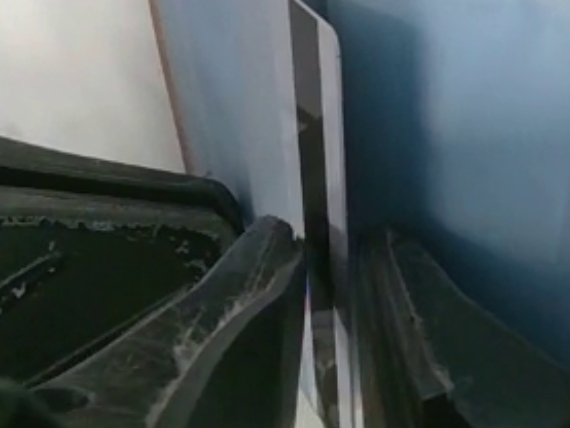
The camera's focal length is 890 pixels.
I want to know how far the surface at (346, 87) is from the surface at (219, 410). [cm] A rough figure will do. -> About 8 cm
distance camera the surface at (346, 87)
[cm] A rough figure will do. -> About 15 cm
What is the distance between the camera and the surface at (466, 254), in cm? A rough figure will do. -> About 14 cm
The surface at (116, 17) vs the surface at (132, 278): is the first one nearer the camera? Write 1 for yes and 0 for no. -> 0
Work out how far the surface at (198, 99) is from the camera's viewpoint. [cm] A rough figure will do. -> About 20 cm
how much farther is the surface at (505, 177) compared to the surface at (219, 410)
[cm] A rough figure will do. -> About 4 cm
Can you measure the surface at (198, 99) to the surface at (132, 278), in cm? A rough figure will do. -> About 4 cm
